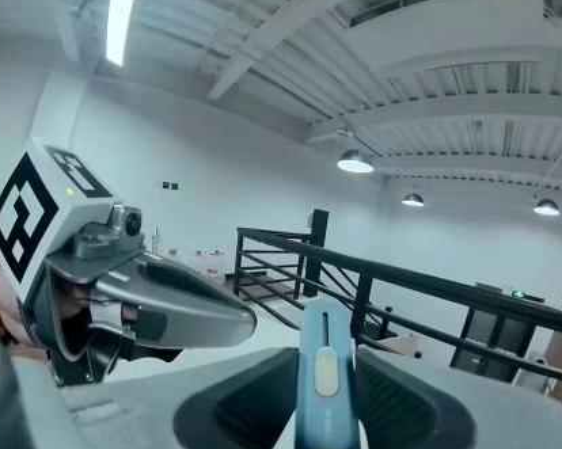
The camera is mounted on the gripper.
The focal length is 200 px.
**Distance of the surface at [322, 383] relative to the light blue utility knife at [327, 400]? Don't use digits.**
one centimetre

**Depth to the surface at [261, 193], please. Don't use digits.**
three hundred fifty centimetres

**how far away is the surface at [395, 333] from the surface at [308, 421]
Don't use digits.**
six hundred fourteen centimetres

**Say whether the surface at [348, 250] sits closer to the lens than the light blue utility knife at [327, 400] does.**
no

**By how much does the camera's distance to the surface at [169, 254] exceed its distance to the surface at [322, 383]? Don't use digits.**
two hundred seventy-three centimetres

